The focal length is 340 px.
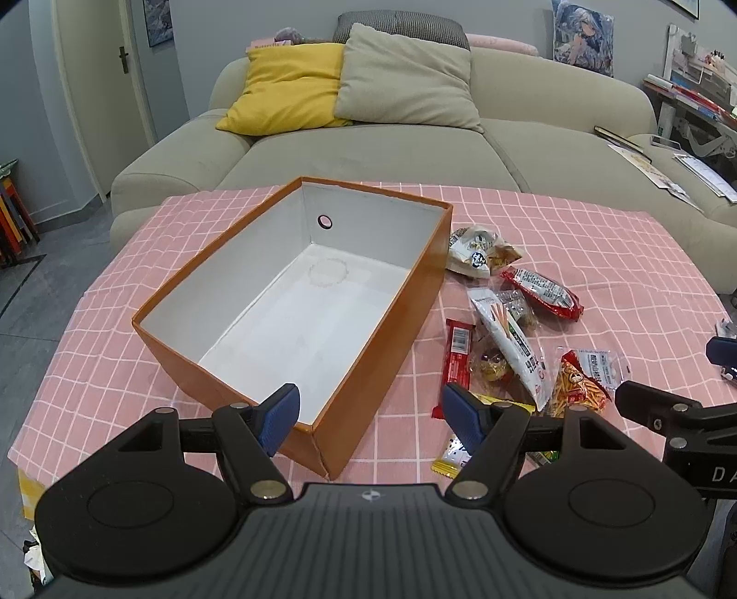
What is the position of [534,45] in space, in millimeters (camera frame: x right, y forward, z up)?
(712, 1039, 1144)

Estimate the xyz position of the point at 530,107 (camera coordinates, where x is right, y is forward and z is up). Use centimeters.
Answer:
(61.1, 105.0, 77.1)

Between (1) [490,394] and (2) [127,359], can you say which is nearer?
(1) [490,394]

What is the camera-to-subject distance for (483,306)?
323 mm

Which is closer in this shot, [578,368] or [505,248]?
[578,368]

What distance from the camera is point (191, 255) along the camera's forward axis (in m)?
0.517

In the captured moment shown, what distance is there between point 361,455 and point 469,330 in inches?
7.01

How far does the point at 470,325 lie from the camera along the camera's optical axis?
0.387 meters

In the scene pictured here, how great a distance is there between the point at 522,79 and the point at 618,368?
3.958ft

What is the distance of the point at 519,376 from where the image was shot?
301mm

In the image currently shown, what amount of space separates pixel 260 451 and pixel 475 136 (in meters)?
1.022

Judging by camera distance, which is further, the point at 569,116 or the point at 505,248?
the point at 569,116

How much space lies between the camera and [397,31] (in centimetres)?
92.5

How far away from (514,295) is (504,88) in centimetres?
108.7

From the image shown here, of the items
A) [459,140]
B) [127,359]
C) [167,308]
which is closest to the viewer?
[167,308]

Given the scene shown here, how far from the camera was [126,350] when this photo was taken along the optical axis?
37.9cm

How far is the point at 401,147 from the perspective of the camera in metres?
0.788

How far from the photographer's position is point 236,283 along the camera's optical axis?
0.392 m

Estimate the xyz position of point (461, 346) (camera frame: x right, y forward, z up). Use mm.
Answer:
(97, 357, -41)

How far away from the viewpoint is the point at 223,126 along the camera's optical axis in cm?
89.0

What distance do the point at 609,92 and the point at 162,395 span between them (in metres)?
1.757

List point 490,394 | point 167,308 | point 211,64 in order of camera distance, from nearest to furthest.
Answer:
1. point 167,308
2. point 490,394
3. point 211,64

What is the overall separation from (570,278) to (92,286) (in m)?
0.810
